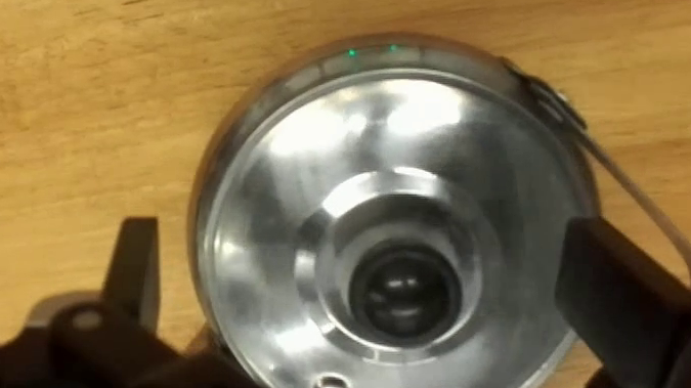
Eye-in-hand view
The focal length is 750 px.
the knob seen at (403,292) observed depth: 6.8 inches
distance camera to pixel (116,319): 4.4 inches
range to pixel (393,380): 7.5 inches
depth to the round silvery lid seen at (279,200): 7.1 inches
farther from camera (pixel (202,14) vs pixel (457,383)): pixel (202,14)
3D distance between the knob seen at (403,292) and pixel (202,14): 5.1 inches
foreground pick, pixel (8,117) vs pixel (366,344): pixel (366,344)
